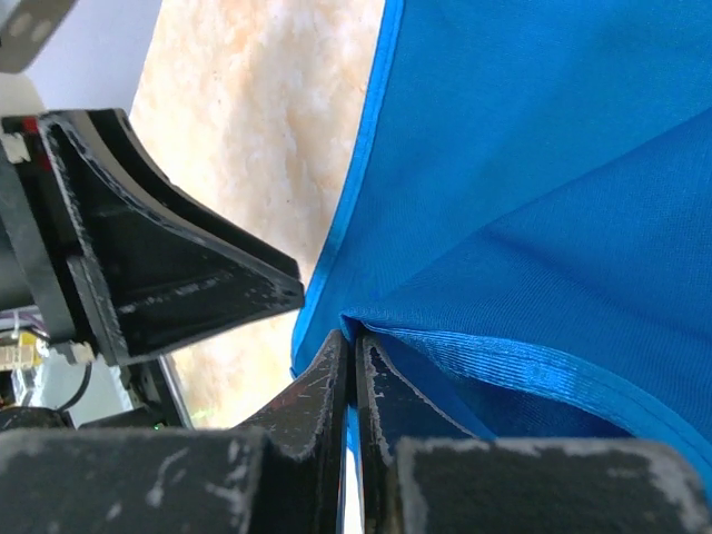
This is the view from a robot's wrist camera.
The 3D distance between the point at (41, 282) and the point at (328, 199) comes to 13.4 centimetres.
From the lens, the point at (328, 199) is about 25.6 centimetres away.
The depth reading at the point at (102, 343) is 19.4 centimetres.
